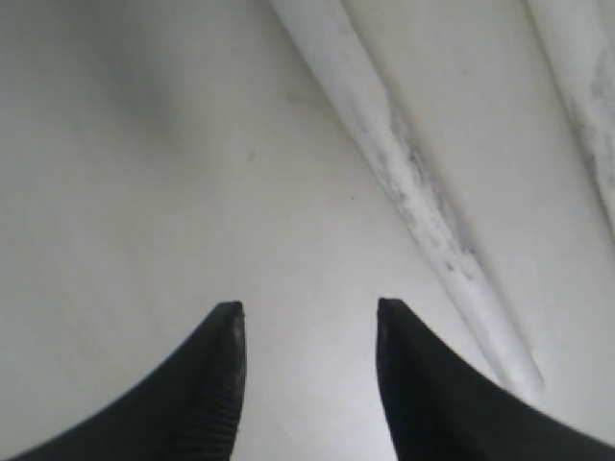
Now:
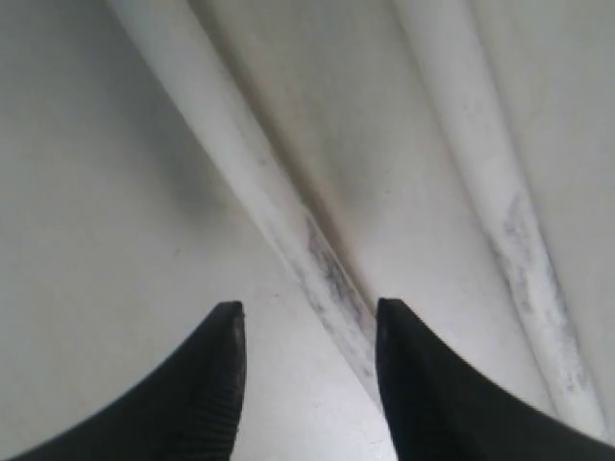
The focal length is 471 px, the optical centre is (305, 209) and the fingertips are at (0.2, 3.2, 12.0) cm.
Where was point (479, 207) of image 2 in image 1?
[563, 72]
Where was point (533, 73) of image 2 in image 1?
out of view
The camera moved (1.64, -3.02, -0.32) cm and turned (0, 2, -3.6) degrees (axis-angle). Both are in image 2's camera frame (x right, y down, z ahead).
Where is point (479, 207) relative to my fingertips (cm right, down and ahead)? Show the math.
In image 1: (563, 72)
Lens distortion: small
Without the rotation = (563, 72) rotated by (0, -2, 3.6) degrees = (550, 90)
Parallax in y = 90 - 207 = -117 px
Pixels from centre = 90 - 209 = -119 px
Depth = (focal length · move down - pixels from centre · move ahead) / parallax = (471 · (-3.02) - (-119) · (-0.32)) / (-117) = (-1422.42 - 38.08) / (-117) = -1460.5 / (-117) = 12.5 cm
Right of the camera = (x - centre x) · depth / focal length = (479 - 305) · 12.5 / 471 = 4.6 cm
Down from the camera = (y - centre y) · depth / focal length = (207 - 209) · 12.5 / 471 = -0.1 cm
From the fingertips = (right, down, depth) - fingertips = (4.6, -0.1, 12.5) - (0.2, 3.2, 12.0) = (4.4, -3.3, 0.5) cm
Between the fingers? no
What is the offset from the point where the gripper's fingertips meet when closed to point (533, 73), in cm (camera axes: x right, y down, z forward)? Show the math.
In image 1: out of view, so can't triangulate
Depth by eye ≈ 11.0 cm
Right of the camera = (x - centre x) · depth / focal length = (533 - 305) · 11.0 / 471 = 5.3 cm
Down from the camera = (y - centre y) · depth / focal length = (73 - 209) · 11.0 / 471 = -3.2 cm
From the fingertips = (right, down, depth) - fingertips = (5.3, -3.2, 11.0) - (0.2, 3.2, 12.0) = (5.1, -6.4, -1.0) cm
Between the fingers? no
